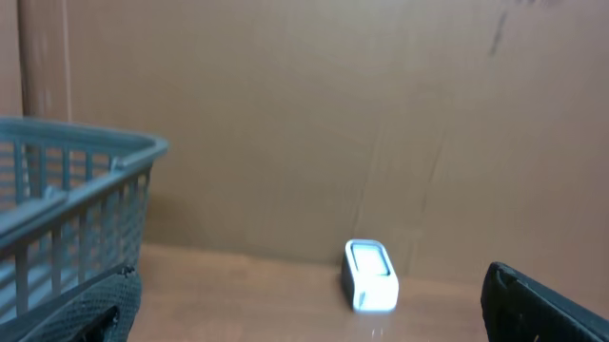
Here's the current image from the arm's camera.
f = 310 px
### Please report the distance between the lens and the point at column 341, row 251.
71.7cm.

### How far does the point at column 94, row 210 lie from the point of view of this shot?
30.9cm.

### Can you tell how far the point at column 498, row 284 is from the camera?
8.1cm.

### How far is the point at column 143, row 21 from where the picture was taken?
59.6cm.

### Between the point at column 509, row 217 and the point at column 22, row 244, what's closest to the camera?
The point at column 22, row 244.

### Estimate depth: the point at column 423, row 226.
70.2cm.

